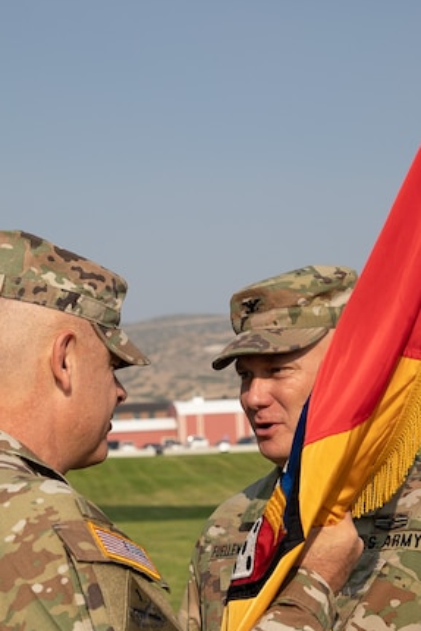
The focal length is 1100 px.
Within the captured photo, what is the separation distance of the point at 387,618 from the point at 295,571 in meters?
0.56

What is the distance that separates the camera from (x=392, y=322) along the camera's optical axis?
9.58 ft

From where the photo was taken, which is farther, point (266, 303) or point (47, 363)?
point (266, 303)

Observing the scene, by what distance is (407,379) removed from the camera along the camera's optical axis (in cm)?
297

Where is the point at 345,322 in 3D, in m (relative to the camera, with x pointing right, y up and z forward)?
(0.37, -0.02, 3.03)

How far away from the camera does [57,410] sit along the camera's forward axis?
2.52m

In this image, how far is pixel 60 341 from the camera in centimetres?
251

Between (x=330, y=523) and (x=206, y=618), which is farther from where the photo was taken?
(x=206, y=618)

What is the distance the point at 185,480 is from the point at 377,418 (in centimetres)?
4974

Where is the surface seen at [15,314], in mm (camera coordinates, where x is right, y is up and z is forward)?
(-444, 1, 2498)

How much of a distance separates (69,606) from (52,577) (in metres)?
0.07

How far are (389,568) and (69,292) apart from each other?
1.26 meters

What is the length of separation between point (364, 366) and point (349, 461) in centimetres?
26

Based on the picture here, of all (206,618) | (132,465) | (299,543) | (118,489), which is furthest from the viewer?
(132,465)

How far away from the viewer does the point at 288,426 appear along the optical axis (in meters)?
3.64

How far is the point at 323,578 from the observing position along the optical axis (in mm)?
2541

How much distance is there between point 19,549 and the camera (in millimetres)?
2089

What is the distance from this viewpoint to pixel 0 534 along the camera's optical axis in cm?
212

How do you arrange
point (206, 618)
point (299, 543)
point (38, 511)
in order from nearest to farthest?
point (38, 511) < point (299, 543) < point (206, 618)

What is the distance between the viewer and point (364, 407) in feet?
9.51

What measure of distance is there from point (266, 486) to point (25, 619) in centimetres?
187

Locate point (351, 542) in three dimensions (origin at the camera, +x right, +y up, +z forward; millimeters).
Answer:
(349, -560, 2679)

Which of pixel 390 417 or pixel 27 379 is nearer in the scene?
pixel 27 379
